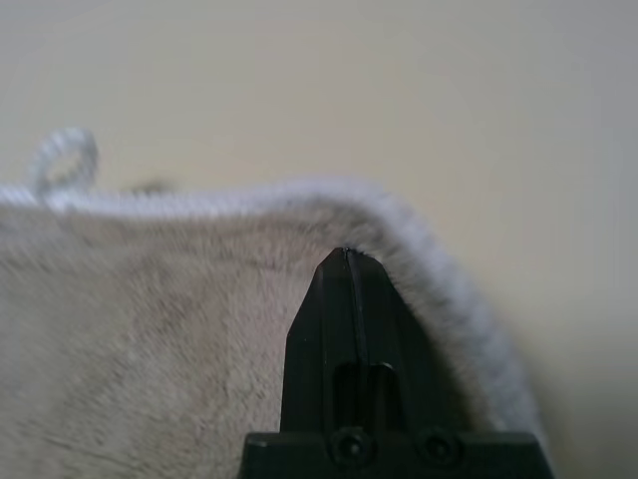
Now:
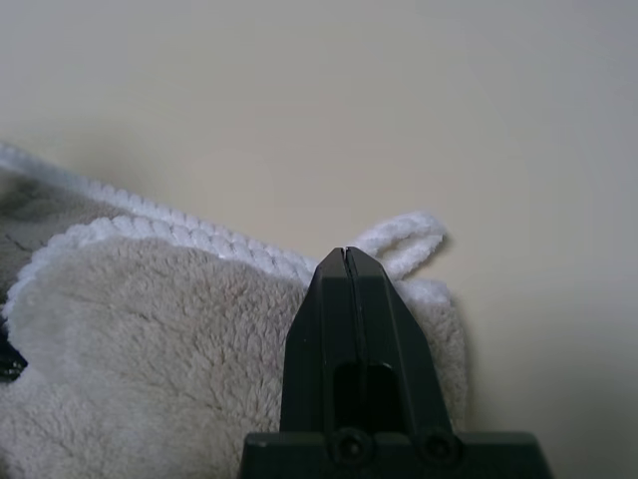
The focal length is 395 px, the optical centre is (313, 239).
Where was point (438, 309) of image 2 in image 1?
[275, 215]
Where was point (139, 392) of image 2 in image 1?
[54, 312]
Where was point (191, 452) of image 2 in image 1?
[94, 343]
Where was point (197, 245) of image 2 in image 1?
[98, 207]
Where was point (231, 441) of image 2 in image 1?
[123, 329]
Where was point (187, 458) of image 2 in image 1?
[91, 347]
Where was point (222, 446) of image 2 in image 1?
[116, 334]
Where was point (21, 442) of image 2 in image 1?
out of view
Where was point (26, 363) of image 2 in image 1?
out of view
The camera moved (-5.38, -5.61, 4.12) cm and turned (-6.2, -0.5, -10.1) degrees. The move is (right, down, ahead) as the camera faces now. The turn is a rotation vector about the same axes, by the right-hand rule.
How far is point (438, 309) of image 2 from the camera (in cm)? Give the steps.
Same point in image 1: (275, 215)
Lens distortion: small
Without the rotation = (275, 215) rotated by (6.2, 0.5, 10.1) degrees = (287, 166)
Disparity in x = 287 - 438 = -151 px
Pixels from centre = 287 - 313 = -26 px
Depth = (focal length * move right - pixels from centre * move ahead) / disparity = (395 * (-5.38) - (-26) * 4.12) / (-151) = (-2125.1 - (-107.12)) / (-151) = -2017.98 / (-151) = 13.4 cm
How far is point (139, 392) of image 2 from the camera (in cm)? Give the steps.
Same point in image 1: (54, 312)
Lens distortion: small
Without the rotation = (54, 312) rotated by (6.2, 0.5, 10.1) degrees = (56, 223)
Disparity in y = 223 - 392 = -169 px
Pixels from centre = 223 - 239 = -16 px
Depth = (focal length * move down - pixels from centre * move ahead) / disparity = (395 * (-5.61) - (-16) * 4.12) / (-169) = (-2215.95 - (-65.92)) / (-169) = -2150.03 / (-169) = 12.7 cm
